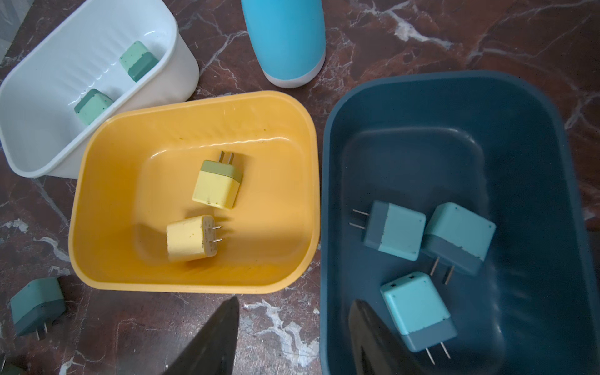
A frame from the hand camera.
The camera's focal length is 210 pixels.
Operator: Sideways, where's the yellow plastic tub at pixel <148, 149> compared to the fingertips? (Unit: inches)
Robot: Left 7.3 inches.
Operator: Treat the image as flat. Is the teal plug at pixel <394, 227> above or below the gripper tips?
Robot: Above.
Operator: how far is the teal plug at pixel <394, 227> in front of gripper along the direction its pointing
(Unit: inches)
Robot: About 3.6 inches.
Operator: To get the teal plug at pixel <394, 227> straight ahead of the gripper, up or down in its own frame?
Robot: Down.
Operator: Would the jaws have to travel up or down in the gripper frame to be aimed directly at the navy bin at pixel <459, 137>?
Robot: Up.
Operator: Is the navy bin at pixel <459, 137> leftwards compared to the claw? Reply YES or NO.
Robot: NO.
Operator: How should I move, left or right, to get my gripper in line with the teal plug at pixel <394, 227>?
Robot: Right.
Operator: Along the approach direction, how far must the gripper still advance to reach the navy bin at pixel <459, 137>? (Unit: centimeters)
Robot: About 15.0 centimeters.
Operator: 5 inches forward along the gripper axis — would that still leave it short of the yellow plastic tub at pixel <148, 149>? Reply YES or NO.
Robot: YES.
